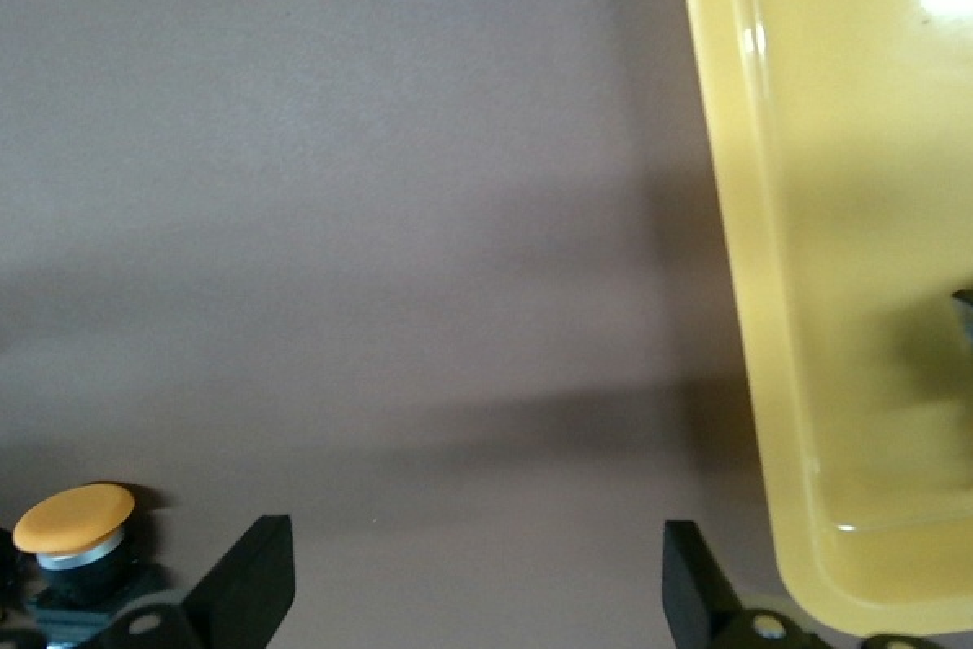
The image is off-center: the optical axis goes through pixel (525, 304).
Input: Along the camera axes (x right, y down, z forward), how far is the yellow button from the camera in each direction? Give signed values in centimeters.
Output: (-17.6, 8.5, 24.4)
